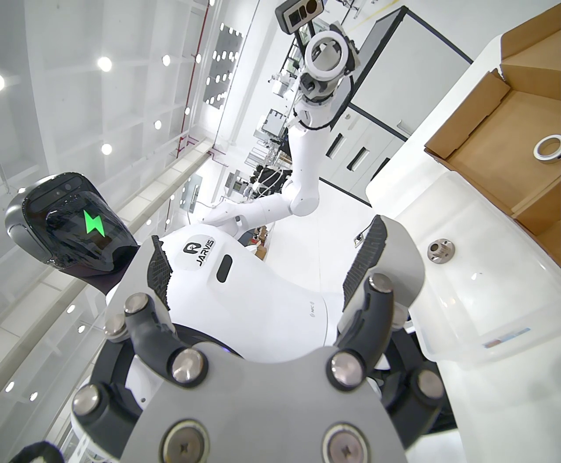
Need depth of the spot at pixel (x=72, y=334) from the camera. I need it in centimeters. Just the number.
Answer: 384.9
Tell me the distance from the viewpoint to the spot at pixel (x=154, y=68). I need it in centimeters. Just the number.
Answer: 416.0
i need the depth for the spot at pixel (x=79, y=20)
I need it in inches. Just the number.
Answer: 103.7
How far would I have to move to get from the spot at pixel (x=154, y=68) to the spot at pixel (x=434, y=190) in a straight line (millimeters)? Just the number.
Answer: 5551
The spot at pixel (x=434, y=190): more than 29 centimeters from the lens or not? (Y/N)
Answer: Y.
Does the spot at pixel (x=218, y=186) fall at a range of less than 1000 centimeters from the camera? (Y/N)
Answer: Y.
